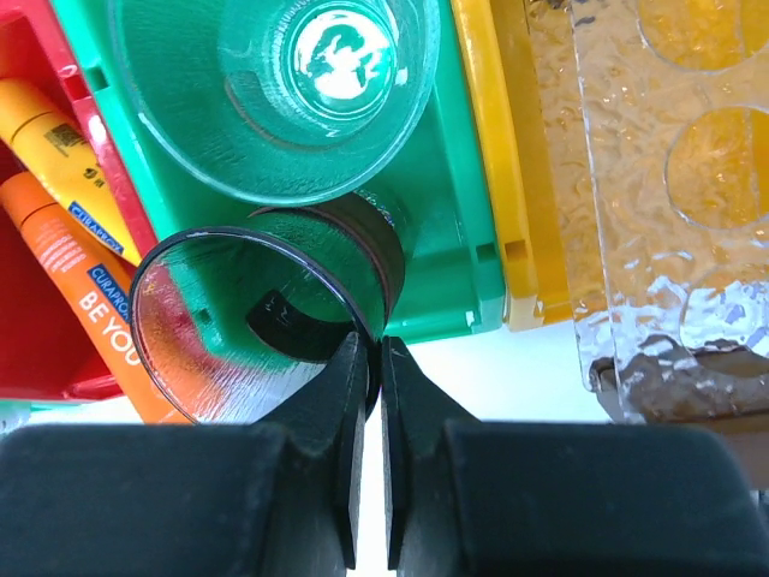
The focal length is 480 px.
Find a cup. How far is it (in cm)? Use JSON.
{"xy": [284, 101], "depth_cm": 19.2}
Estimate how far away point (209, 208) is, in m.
0.18
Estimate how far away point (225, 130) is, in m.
0.15
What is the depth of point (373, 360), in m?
0.13
